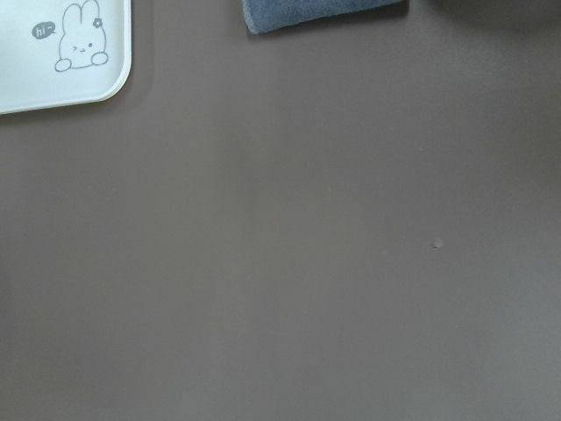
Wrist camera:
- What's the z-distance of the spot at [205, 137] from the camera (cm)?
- 33.4 cm
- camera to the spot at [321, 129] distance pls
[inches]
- 12.1 in
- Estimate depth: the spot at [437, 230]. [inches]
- 11.1 in
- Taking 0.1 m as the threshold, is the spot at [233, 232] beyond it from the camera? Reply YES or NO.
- YES
